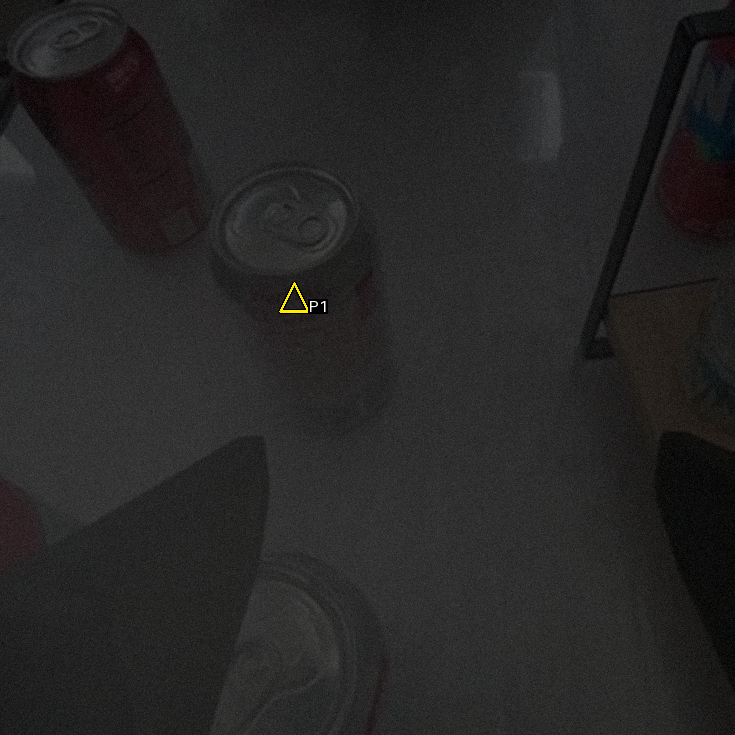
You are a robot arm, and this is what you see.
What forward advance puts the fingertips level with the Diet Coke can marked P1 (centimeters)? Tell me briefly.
It's 12.9 cm.
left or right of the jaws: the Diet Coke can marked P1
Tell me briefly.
left
